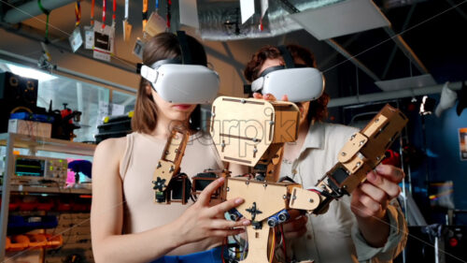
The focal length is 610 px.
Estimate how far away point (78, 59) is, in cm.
410.5
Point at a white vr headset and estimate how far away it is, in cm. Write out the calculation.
Position in the image: (182, 82)
Opposite edges: (140, 73), (218, 89)
Span in pixels = √((218 - 140)² + (89 - 73)²) = 80 px
Physical span ≈ 18.8 cm
Depth = focal length × physical span / span in pixels = 610 × 18.8 / 80 = 143.3 cm
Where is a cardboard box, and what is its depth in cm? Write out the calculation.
Position in the image: (30, 127)
Opposite edges: (8, 124), (51, 131)
Span in pixels = √((51 - 8)² + (131 - 124)²) = 44 px
Physical span ≈ 23.9 cm
Depth = focal length × physical span / span in pixels = 610 × 23.9 / 44 = 331.3 cm
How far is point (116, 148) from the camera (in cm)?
164.5
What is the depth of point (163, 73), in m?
1.460
